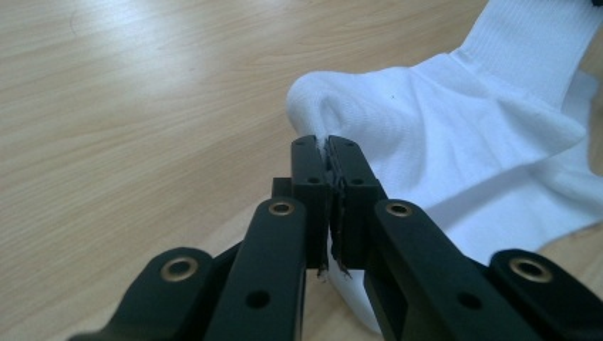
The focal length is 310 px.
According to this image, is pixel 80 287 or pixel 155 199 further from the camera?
pixel 155 199

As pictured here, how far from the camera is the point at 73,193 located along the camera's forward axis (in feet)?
0.553

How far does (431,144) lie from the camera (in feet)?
0.567

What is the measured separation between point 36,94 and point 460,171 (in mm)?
273

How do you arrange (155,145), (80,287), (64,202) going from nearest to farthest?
(80,287) → (64,202) → (155,145)

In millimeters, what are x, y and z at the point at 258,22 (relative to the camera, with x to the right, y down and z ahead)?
(-39, -134, 277)

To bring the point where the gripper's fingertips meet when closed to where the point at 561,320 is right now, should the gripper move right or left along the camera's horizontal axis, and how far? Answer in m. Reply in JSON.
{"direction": "right", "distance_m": 0.036}

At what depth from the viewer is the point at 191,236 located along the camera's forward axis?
161 millimetres

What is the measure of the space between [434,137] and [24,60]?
288mm

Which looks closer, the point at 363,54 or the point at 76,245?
the point at 76,245

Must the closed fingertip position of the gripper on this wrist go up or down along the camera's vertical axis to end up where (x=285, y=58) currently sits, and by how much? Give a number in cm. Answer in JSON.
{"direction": "up", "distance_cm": 8.6}

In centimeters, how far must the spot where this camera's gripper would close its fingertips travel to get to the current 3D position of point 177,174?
10.7

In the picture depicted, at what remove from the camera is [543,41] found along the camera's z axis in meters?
0.203

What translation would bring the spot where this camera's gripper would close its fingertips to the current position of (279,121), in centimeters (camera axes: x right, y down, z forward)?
(-2.0, -2.9, 10.4)

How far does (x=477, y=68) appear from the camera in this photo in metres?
0.210

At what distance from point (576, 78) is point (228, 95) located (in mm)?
293

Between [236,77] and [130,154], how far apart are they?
94 mm

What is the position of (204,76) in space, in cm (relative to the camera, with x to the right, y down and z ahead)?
(-7.3, -7.1, 23.0)

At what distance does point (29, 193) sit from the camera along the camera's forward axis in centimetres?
16.6

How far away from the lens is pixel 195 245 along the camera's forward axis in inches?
6.25

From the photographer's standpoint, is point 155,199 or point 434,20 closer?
point 155,199

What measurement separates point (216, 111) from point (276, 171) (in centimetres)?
6.4

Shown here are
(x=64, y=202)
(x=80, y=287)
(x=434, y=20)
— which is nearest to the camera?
(x=80, y=287)

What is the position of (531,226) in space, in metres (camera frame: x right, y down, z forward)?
(0.136, 0.033, 0.181)

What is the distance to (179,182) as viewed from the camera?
0.178 metres

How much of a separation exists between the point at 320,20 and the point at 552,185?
225mm

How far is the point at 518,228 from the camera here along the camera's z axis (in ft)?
0.590
